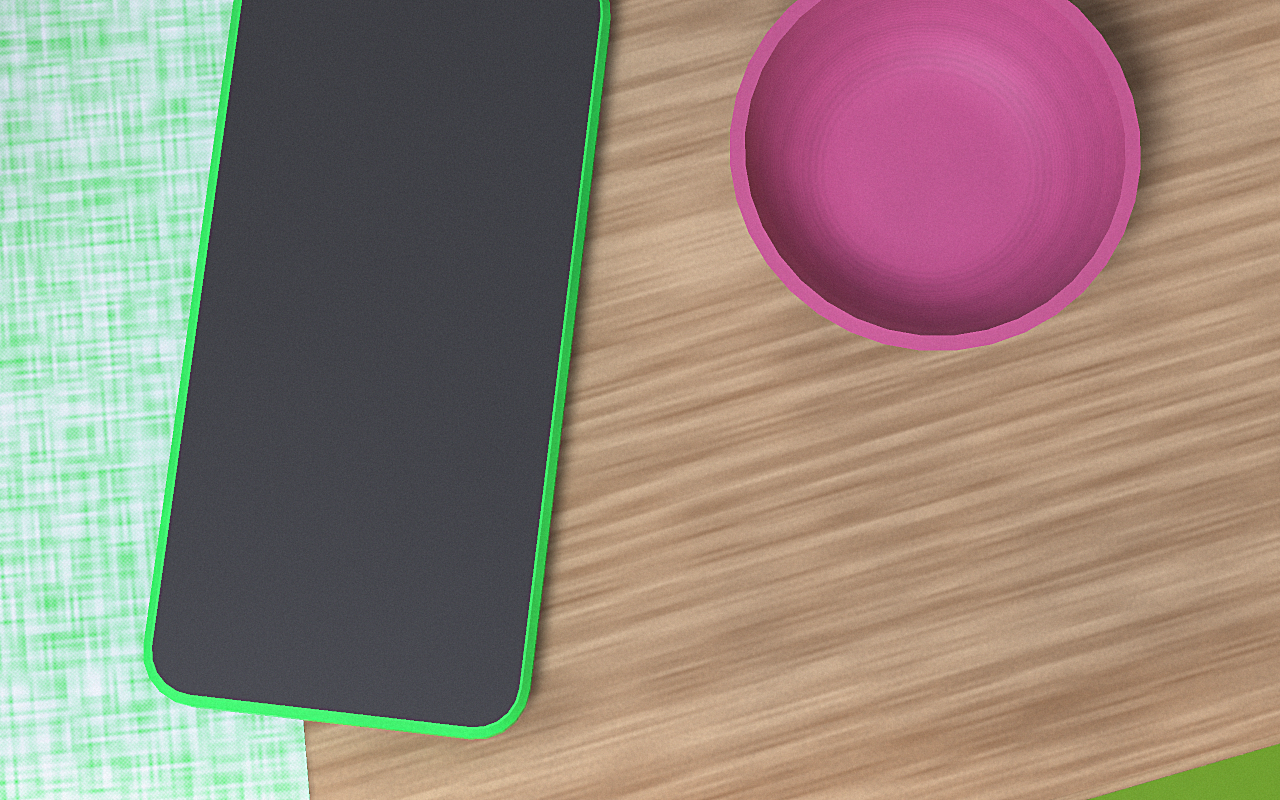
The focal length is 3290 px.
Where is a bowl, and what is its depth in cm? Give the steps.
Pixel: (935, 163)
Edge pixels: (732, 175), (1138, 175)
Apparent size = 1138 - 732 = 406 px
True size ~ 8.0 cm
Depth = focal length * true size / apparent size = 3290 * 8.0 / 406 = 64.8 cm
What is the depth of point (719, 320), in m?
0.664
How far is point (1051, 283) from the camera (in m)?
0.648
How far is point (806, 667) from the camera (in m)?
0.653
